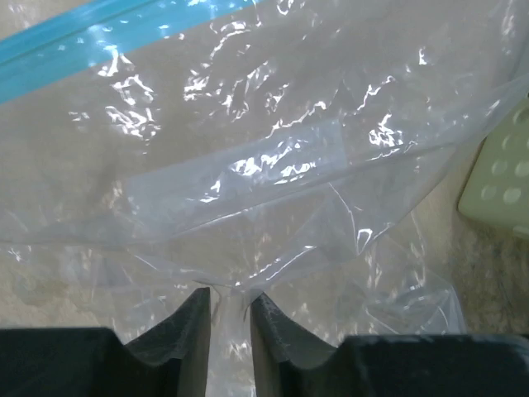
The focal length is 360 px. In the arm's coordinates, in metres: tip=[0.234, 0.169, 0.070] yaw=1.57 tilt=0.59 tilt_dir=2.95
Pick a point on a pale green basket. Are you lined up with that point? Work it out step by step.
Pale green basket: at (520, 196)
Where the gripper would land: (217, 250)
Error right in the image: about 0.148 m
Error up in the image: about 0.033 m
Image right, in the arm's axes = (cos(yaw), sin(yaw)) = (cos(1.57), sin(1.57)) = (0.001, 1.000)
Image up, in the arm's axes = (-sin(yaw), cos(yaw)) = (-1.000, 0.001)
Move = error right * image right + error up * image up = 0.148 * (0.001, 1.000) + 0.033 * (-1.000, 0.001) = (-0.033, 0.148) m
Goal = tip + move = (0.234, 0.169) + (-0.033, 0.148) = (0.201, 0.317) m
Distance to move = sqrt((-0.033)^2 + 0.148^2) = 0.152 m
Lined up (within 0.02 m)? 0.152 >= 0.02, so no
